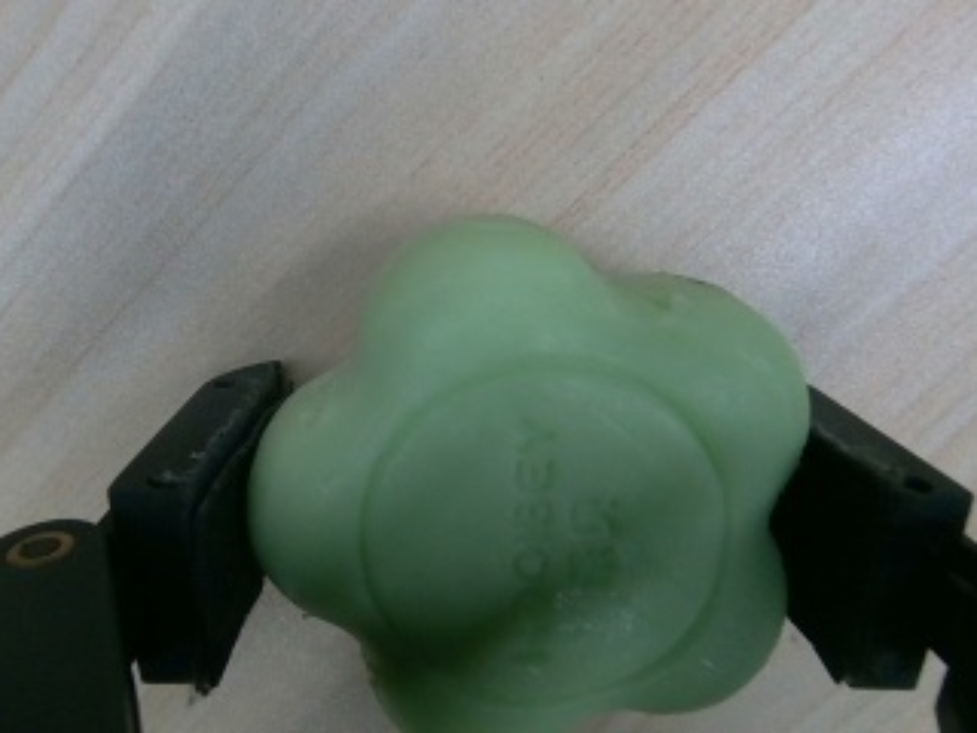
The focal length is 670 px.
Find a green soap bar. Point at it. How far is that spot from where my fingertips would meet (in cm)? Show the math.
Where the fingertips would meet: at (499, 410), depth ≈ 11.4 cm
Green soap bar: at (520, 474), depth ≈ 6.6 cm
Ahead = object depth − fingertip depth = 6.6 − 11.4 = -4.8 cm
Right of the fingertips ≈ -0.2 cm
Down from the fingertips ≈ 0.3 cm
Total distance = √(ahead² + right² + down²) = √((-4.8)² + (-0.2)² + 0.3²) = 4.8 cm
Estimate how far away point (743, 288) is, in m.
0.100
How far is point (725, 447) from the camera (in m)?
0.067
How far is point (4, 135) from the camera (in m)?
0.095
